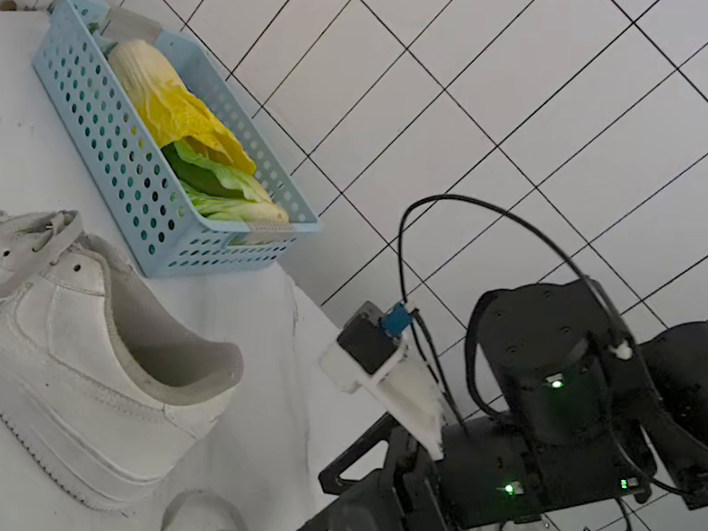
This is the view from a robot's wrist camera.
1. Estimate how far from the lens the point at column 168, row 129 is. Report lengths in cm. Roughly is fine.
51
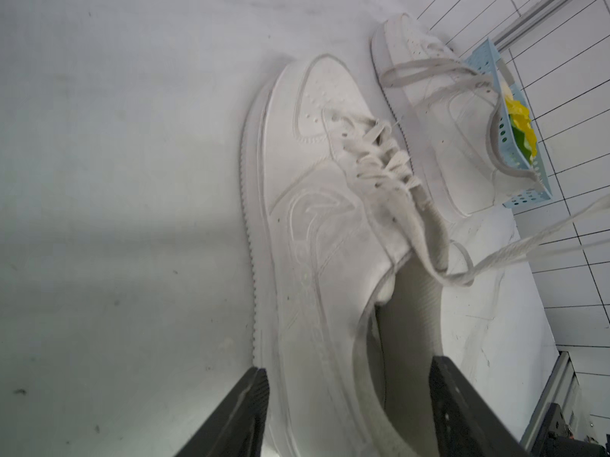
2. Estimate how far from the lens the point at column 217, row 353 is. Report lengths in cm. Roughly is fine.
15
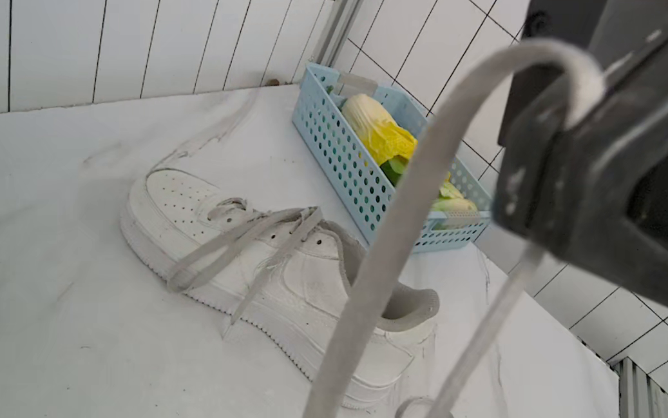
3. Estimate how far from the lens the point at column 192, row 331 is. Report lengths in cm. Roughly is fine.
36
